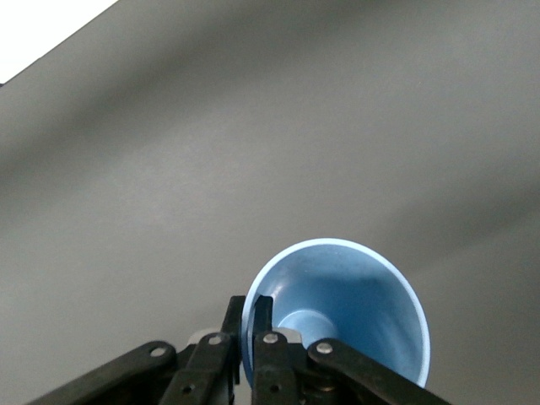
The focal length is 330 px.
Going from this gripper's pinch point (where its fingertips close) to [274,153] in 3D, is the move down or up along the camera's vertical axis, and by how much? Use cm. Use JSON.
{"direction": "up", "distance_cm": 14.1}

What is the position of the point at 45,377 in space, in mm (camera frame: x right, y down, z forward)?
(-420, 316, 599)

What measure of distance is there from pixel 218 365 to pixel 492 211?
481 mm

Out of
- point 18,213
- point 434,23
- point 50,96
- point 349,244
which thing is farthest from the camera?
point 18,213

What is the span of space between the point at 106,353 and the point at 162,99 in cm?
45.0

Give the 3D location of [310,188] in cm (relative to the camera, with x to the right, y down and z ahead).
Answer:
(5.7, -2.6, 48.6)

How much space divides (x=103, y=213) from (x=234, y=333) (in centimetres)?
48.8

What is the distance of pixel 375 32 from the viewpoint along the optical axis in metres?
0.44

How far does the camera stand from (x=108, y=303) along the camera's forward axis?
0.56 m

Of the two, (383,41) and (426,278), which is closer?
(383,41)

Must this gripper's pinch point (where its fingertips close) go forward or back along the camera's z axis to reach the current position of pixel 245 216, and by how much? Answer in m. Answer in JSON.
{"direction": "forward", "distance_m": 0.341}

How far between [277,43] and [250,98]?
3.35 inches

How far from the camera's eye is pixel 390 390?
0.09m

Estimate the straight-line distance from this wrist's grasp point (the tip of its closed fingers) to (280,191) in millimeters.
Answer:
339

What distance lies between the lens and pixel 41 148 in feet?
1.76

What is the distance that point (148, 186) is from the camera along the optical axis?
52.0 centimetres

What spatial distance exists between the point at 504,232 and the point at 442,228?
84 millimetres

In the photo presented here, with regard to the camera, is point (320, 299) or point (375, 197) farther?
point (375, 197)

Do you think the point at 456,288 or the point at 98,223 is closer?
the point at 456,288

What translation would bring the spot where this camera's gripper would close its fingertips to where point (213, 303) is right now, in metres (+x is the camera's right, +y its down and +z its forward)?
(-0.087, 0.096, 0.368)

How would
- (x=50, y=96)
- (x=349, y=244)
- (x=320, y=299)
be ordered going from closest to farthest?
(x=349, y=244), (x=320, y=299), (x=50, y=96)

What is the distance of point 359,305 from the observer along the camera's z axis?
182mm

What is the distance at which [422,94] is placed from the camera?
0.45 m

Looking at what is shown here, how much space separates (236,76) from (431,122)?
28.4cm

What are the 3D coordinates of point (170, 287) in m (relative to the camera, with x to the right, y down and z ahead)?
(-0.168, 0.134, 0.538)

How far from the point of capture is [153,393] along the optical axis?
4.25 inches

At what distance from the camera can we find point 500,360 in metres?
0.48
